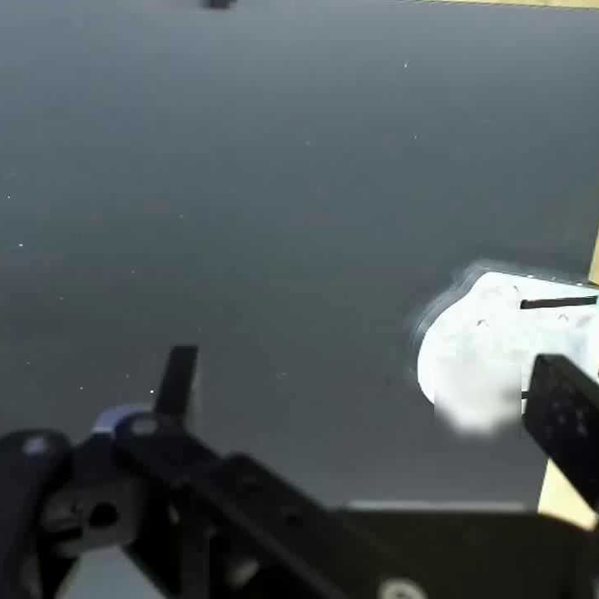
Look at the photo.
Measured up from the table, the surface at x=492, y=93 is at 0.0 centimeters.
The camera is 55.8 centimeters above the table.
